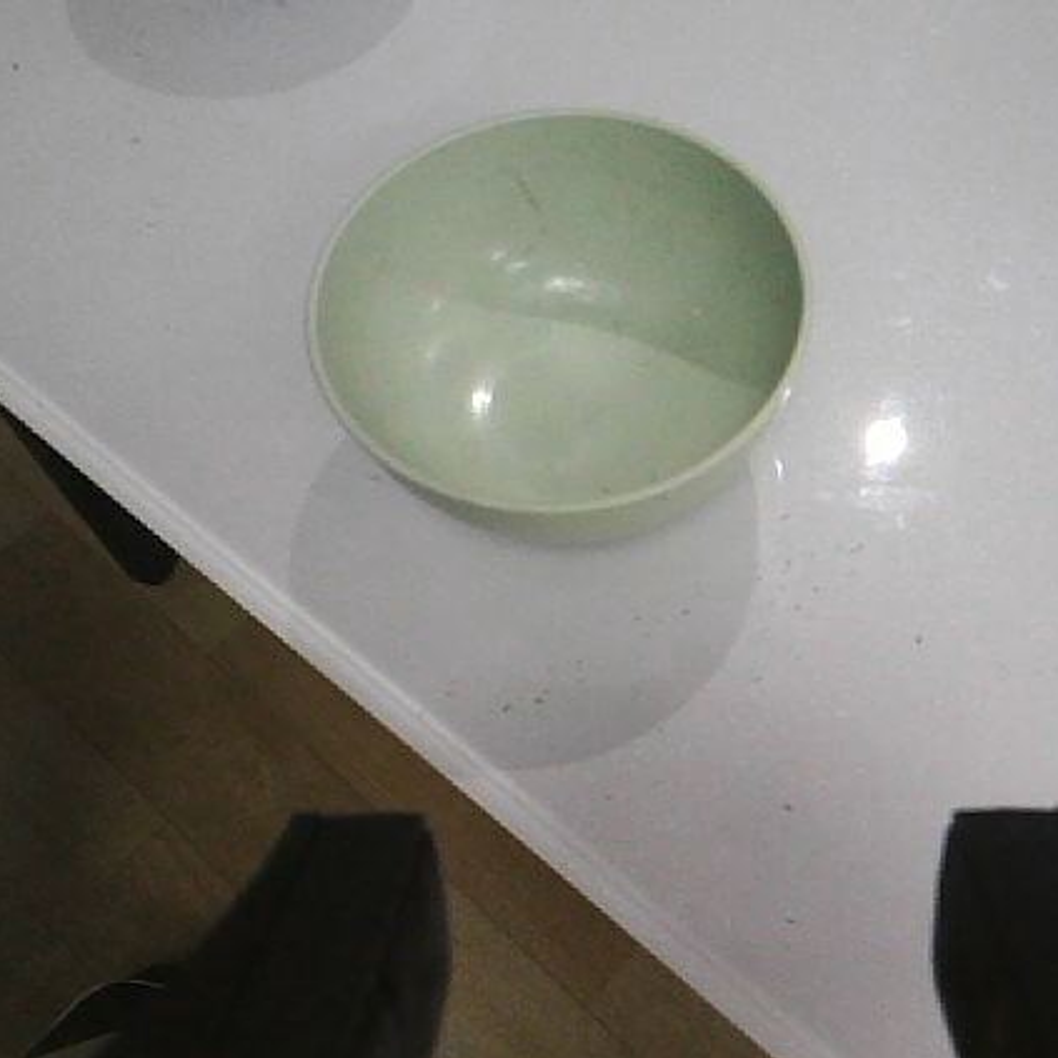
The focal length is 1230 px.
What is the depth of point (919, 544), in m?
0.359
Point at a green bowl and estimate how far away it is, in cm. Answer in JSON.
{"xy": [556, 323], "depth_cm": 37.7}
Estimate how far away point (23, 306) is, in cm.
40.1
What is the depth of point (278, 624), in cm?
35.4
